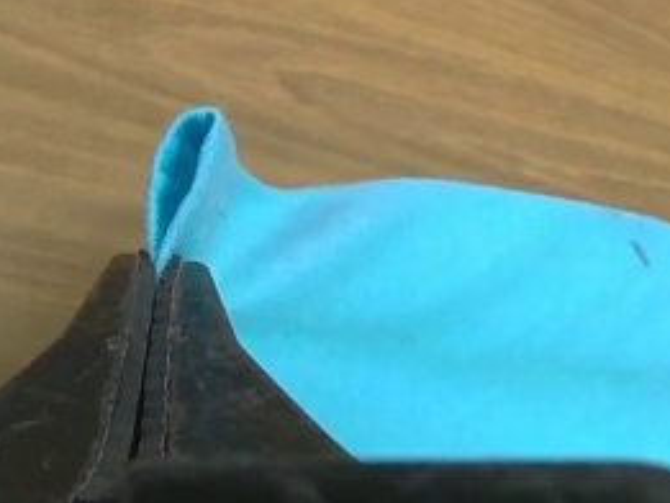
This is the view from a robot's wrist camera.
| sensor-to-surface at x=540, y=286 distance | 0.299 metres |
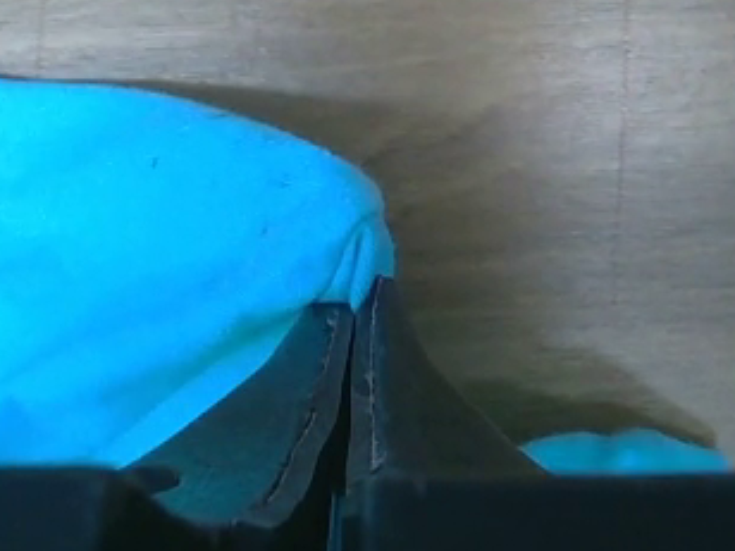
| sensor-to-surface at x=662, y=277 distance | 0.188 metres |
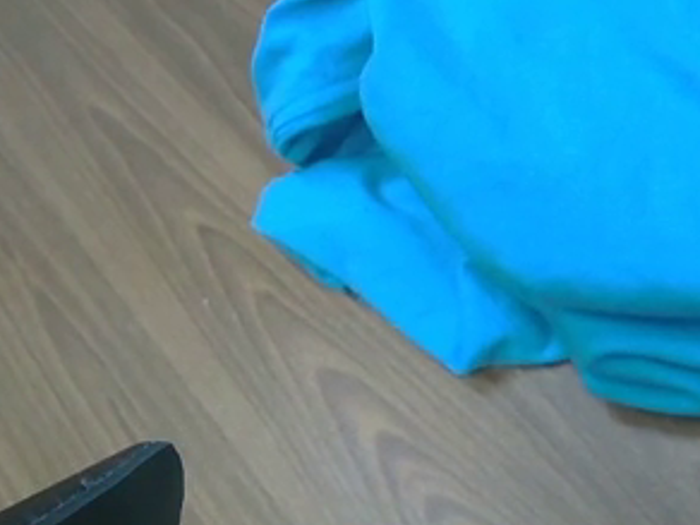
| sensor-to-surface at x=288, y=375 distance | 0.350 metres |
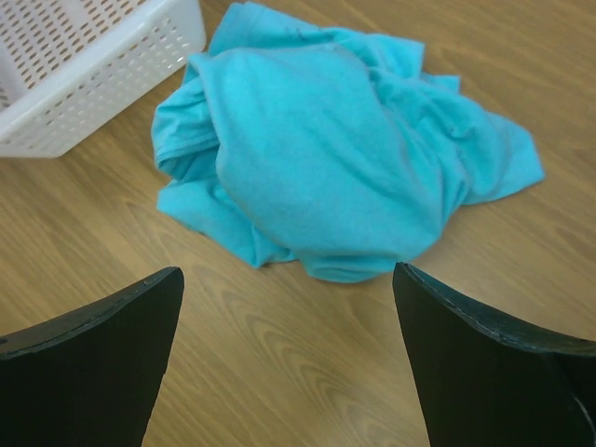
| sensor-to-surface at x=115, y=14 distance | 0.370 metres |
